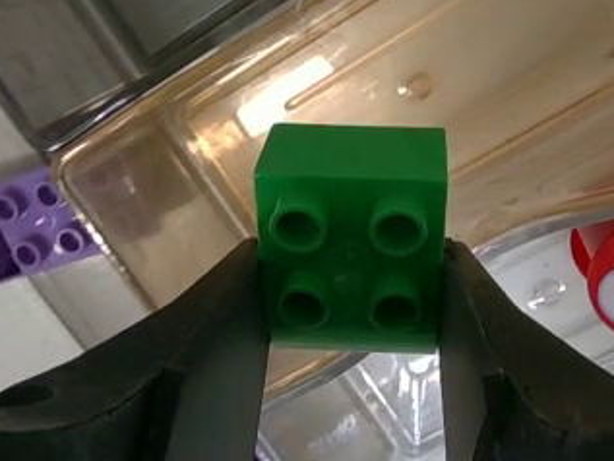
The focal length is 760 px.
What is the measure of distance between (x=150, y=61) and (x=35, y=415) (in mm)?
189

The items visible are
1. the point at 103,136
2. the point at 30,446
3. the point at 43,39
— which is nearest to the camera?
the point at 30,446

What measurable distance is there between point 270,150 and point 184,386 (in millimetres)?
61

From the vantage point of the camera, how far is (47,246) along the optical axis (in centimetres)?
25.1

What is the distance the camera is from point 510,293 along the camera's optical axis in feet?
0.818

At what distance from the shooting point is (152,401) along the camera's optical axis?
7.7cm

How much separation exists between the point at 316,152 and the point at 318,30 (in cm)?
10.6

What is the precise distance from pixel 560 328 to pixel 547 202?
0.075 m

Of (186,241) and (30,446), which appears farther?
(186,241)

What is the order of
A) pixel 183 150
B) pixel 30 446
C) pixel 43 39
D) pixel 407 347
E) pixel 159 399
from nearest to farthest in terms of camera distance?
1. pixel 30 446
2. pixel 159 399
3. pixel 407 347
4. pixel 43 39
5. pixel 183 150

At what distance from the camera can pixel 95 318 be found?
0.282m

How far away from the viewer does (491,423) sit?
6.4 cm

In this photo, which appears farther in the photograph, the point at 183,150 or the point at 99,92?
the point at 183,150

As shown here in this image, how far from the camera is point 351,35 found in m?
0.227

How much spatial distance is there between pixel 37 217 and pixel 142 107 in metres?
0.084

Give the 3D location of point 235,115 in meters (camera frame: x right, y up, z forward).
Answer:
(-0.023, 0.037, 0.244)

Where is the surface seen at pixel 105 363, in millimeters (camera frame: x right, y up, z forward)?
(-22, -15, 90)

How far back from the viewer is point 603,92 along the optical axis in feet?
0.715

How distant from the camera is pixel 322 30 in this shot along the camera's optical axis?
0.228m

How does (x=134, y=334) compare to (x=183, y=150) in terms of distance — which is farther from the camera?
(x=183, y=150)

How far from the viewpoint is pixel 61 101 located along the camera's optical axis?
0.655 feet

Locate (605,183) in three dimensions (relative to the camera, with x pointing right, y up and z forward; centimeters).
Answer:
(7.7, 1.2, 18.9)

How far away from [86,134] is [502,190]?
0.120 meters
